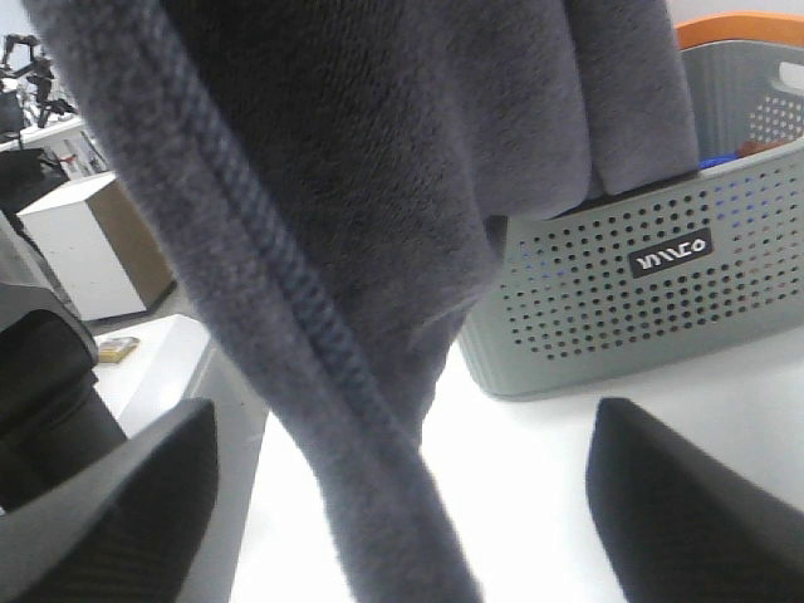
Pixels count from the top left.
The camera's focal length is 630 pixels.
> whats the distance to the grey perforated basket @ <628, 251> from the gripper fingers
291 millimetres.
